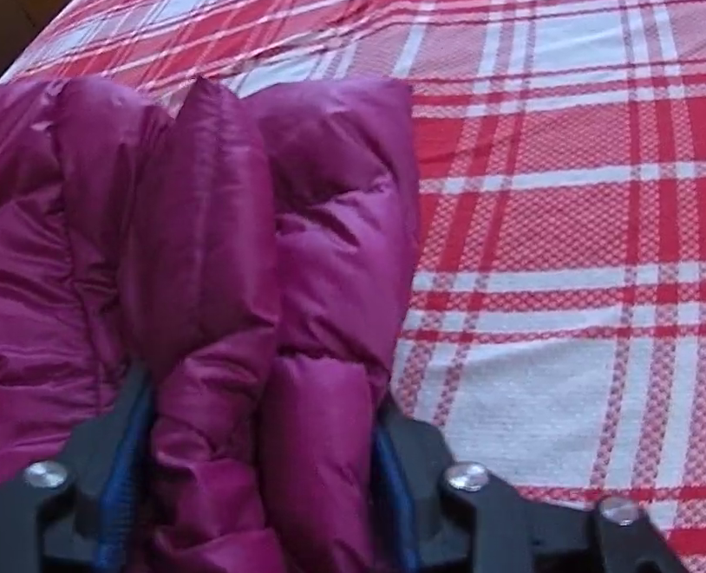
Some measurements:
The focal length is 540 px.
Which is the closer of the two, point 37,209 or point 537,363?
Point 37,209
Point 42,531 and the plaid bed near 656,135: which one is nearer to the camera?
Point 42,531
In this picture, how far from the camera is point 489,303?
6.6 inches
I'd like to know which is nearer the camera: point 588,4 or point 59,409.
Point 59,409
